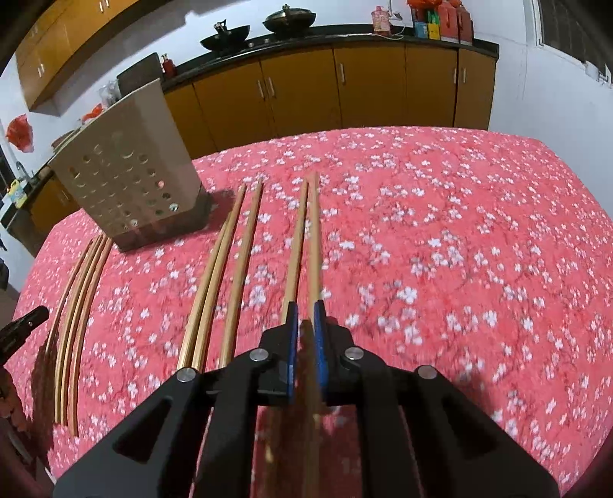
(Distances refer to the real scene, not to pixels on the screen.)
distance from the spot at (370, 81) to the spot at (444, 239): 128.3 cm
depth to the spot at (202, 111): 106.1 cm
the spot at (420, 339) vs the spot at (411, 92) closest: The spot at (420, 339)
farthest of the spot at (444, 239) and the spot at (458, 363): The spot at (444, 239)
d(the spot at (420, 339), the spot at (331, 227)): 10.8 cm
3D distance between the spot at (411, 92) and the spot at (458, 363): 148.4 cm
closest between the spot at (370, 81) and the spot at (331, 227): The spot at (331, 227)
